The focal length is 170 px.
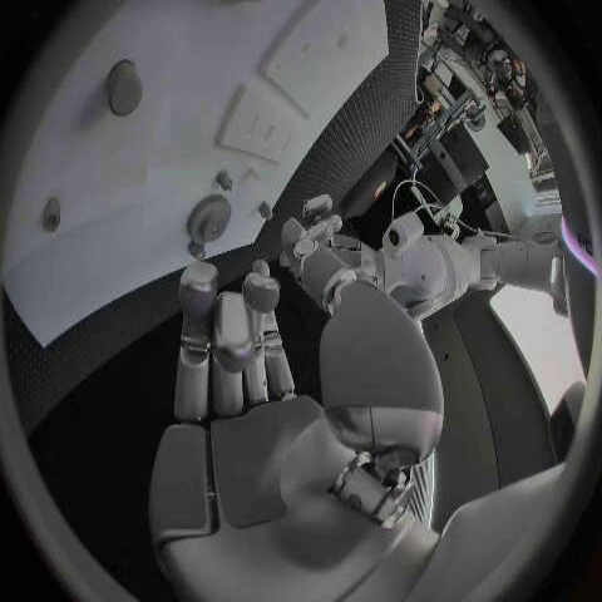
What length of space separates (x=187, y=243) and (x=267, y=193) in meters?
0.14

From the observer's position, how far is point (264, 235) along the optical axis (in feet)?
1.27

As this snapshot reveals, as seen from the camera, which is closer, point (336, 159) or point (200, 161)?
point (200, 161)

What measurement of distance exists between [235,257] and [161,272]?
0.18 meters

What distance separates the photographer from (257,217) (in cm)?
29.8

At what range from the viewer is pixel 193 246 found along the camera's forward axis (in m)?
0.20

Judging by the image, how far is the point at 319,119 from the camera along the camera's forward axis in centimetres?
19.1

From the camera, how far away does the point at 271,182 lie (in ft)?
0.80

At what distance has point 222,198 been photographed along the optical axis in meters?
0.18

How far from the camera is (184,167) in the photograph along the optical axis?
0.12 m

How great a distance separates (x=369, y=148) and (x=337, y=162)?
15.6 centimetres

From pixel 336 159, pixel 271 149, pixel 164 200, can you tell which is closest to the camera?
pixel 164 200

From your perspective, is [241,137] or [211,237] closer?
[241,137]

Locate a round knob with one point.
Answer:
[124,85]

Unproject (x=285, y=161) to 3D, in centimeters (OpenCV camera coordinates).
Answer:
(-1.6, -17.1, 22.4)

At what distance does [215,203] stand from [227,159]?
0.04m

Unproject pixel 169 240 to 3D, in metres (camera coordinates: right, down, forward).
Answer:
(-0.154, -0.060, 0.168)

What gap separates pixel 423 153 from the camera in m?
0.85
